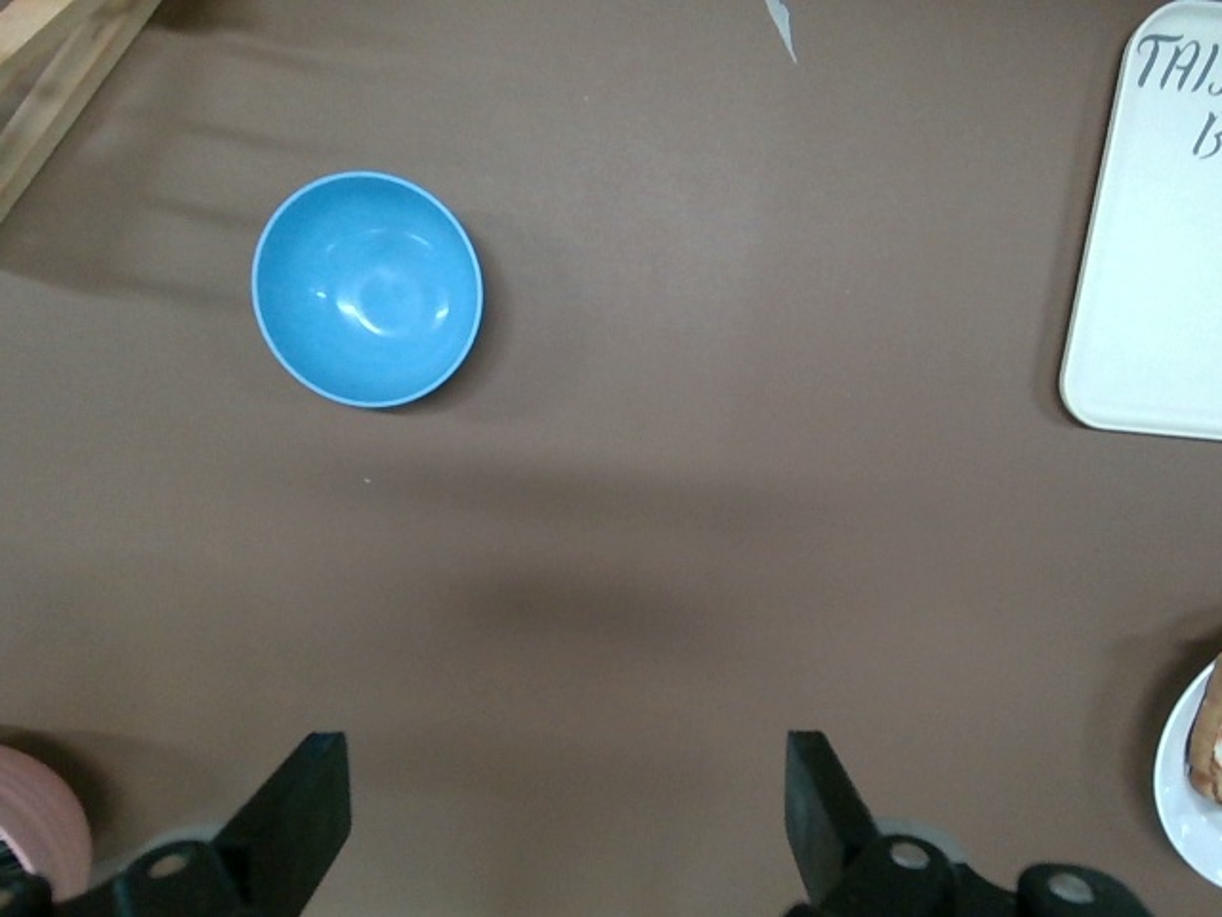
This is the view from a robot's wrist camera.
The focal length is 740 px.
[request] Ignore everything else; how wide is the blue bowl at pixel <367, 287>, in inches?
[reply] 5.3 in.
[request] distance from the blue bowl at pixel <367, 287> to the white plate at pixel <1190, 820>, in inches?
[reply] 27.0 in.
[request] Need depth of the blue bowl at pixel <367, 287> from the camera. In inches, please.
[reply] 18.5 in.
